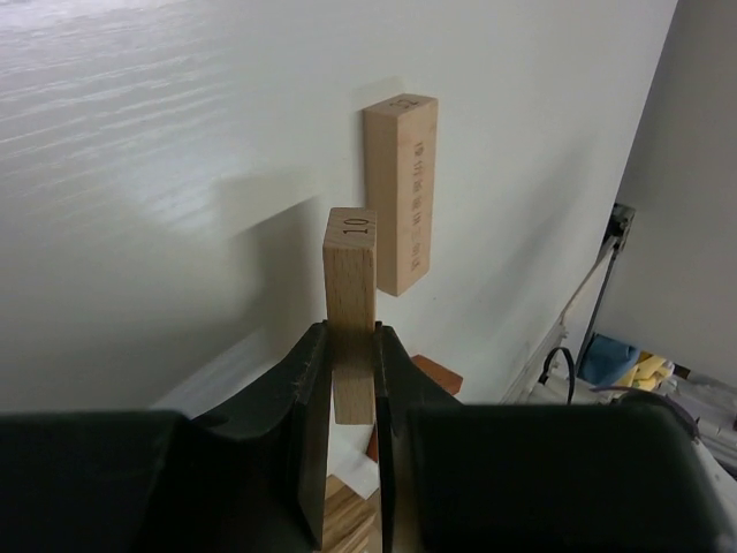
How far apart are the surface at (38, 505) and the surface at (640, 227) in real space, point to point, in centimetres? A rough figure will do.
It comes to 94 cm.

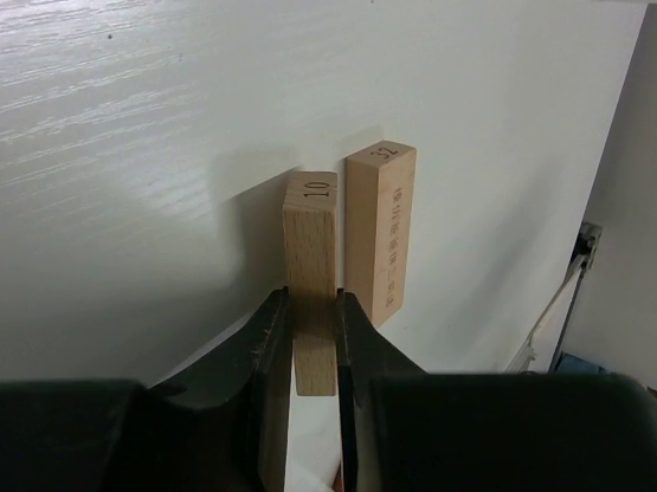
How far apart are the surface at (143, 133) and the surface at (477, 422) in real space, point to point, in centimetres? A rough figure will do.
It comes to 9 cm.

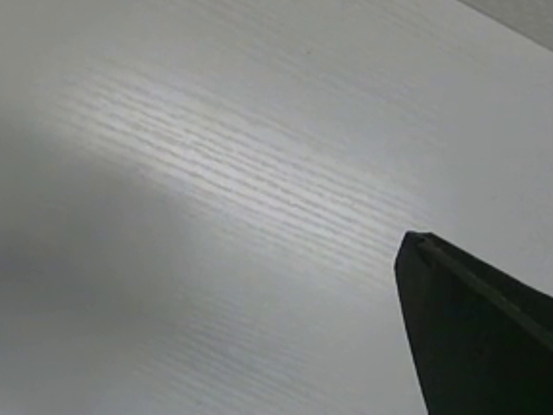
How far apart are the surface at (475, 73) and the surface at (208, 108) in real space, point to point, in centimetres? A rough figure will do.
It comes to 14 cm.

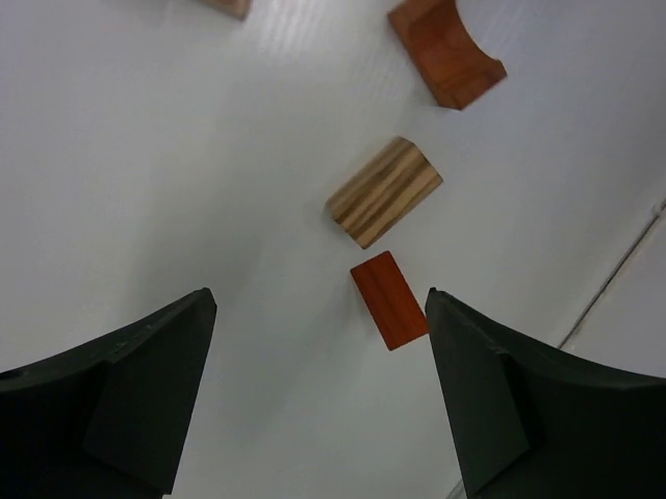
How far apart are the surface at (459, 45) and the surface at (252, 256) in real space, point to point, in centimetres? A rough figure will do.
It comes to 17 cm.

